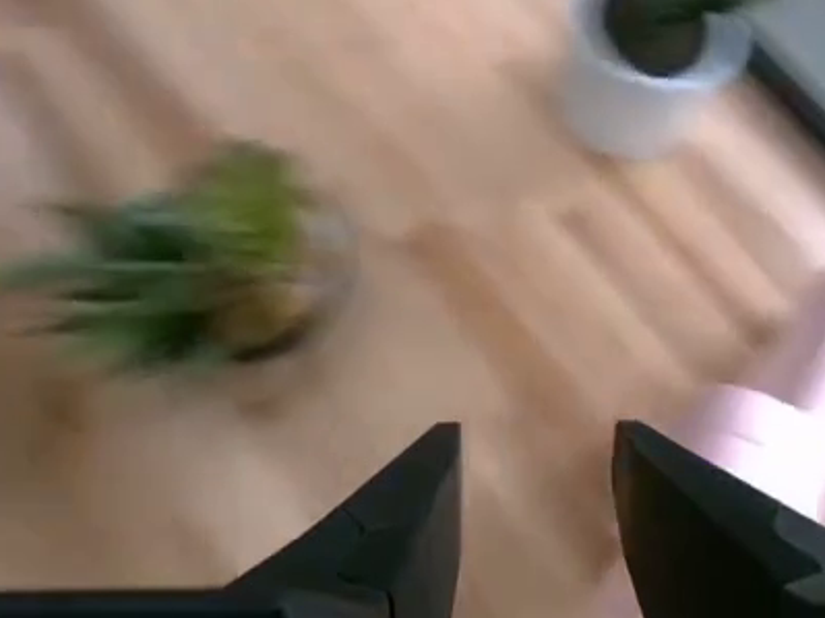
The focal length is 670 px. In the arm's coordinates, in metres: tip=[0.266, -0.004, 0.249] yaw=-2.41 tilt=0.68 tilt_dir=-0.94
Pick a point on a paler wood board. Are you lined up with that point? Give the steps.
Paler wood board: at (582, 282)
Going straight down, the gripper lands at: (461, 519)
Offset right in the image: about 0.073 m
Offset up in the image: about 0.143 m
Image right, in the arm's axes = (cos(yaw), sin(yaw)) = (cos(-2.41), sin(-2.41)) = (-0.744, -0.668)
Image up, in the arm's axes = (-sin(yaw), cos(yaw)) = (0.668, -0.744)
Move = offset right * image right + offset up * image up = 0.073 * (-0.744, -0.668) + 0.143 * (0.668, -0.744) = (0.041, -0.155) m
New position = tip + move = (0.266, -0.004) + (0.041, -0.155) = (0.307, -0.159) m
Length of the move = sqrt(0.041^2 + (-0.155)^2) = 0.160 m
Lined up (within 0.02 m)? 0.160 >= 0.02, so no
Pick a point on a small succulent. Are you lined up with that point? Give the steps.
Small succulent: at (168, 282)
Going straight down, the gripper lands at: (461, 519)
Offset right in the image: about -0.129 m
Offset up in the image: about 0.089 m
Image right, in the arm's axes = (cos(yaw), sin(yaw)) = (cos(-2.41), sin(-2.41)) = (-0.744, -0.668)
Image up, in the arm's axes = (-sin(yaw), cos(yaw)) = (0.668, -0.744)
Move = offset right * image right + offset up * image up = -0.129 * (-0.744, -0.668) + 0.089 * (0.668, -0.744) = (0.155, 0.020) m
New position = tip + move = (0.266, -0.004) + (0.155, 0.020) = (0.421, 0.016) m
Length of the move = sqrt(0.155^2 + 0.020^2) = 0.156 m
Lined up (within 0.02 m)? 0.156 >= 0.02, so no
